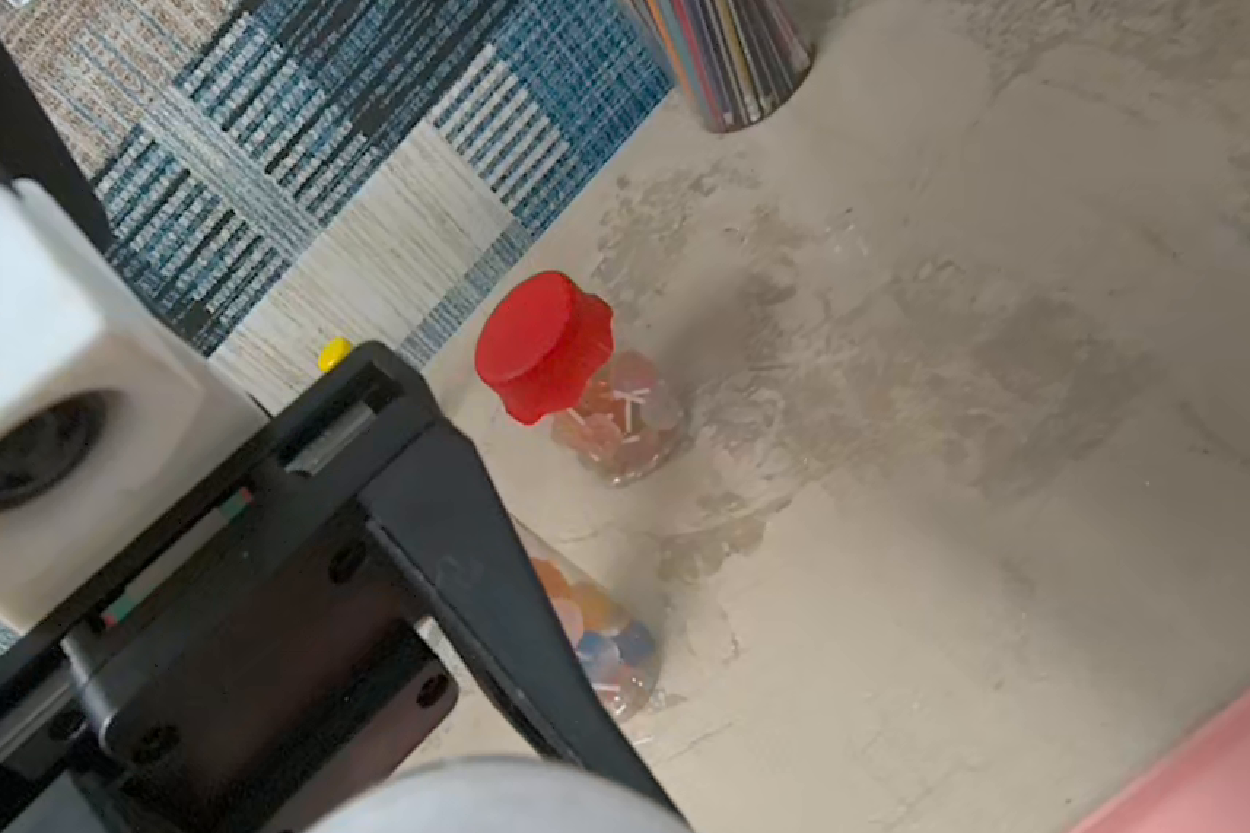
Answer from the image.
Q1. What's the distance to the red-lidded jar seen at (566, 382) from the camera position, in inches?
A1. Around 18.9 inches

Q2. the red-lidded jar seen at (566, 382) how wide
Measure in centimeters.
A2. Around 5.8 centimeters

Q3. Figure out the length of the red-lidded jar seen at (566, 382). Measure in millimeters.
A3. Around 116 millimeters

